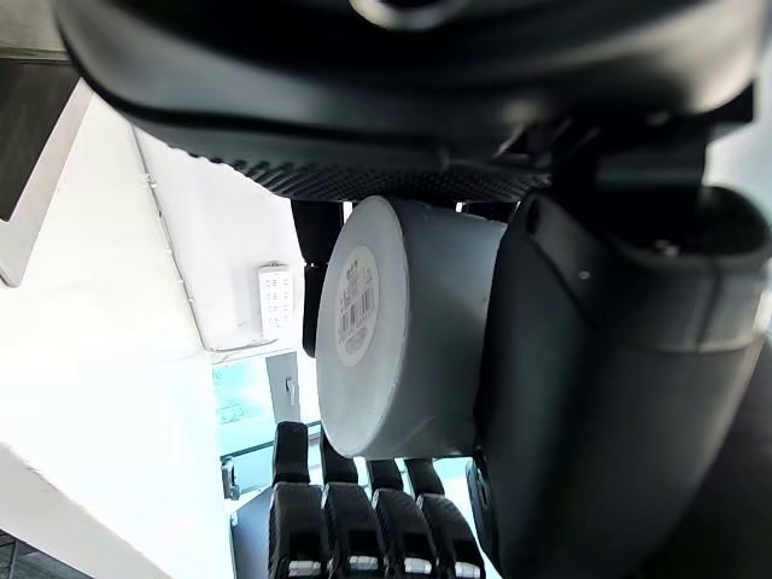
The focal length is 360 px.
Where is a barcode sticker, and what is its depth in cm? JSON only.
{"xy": [357, 286], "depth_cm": 8.2}
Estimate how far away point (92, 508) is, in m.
0.216
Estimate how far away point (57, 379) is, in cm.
20.6
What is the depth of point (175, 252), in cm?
67.5
